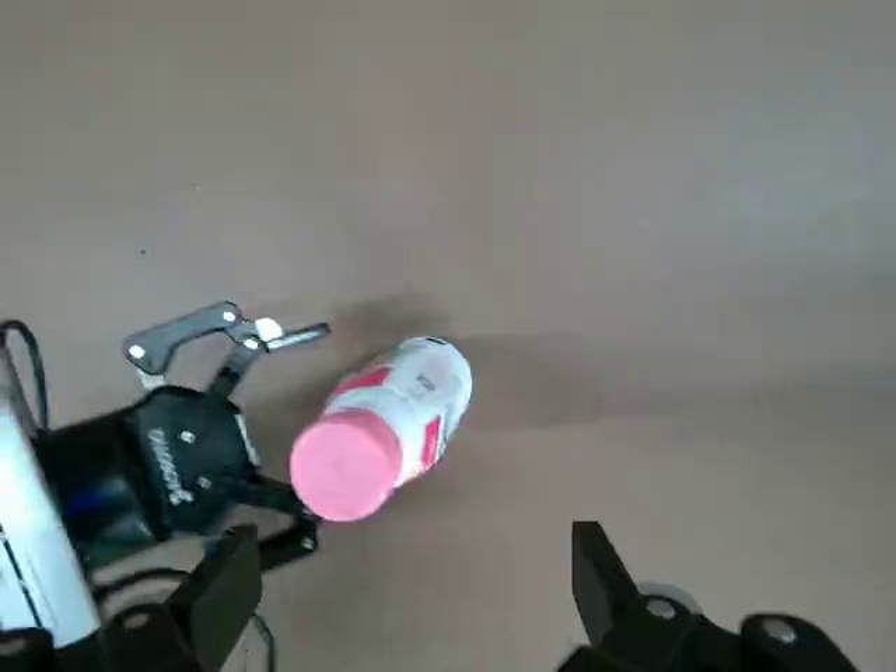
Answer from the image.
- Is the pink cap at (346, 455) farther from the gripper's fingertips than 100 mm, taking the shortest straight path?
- no
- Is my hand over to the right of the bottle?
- yes
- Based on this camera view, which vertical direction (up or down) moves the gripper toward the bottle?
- up
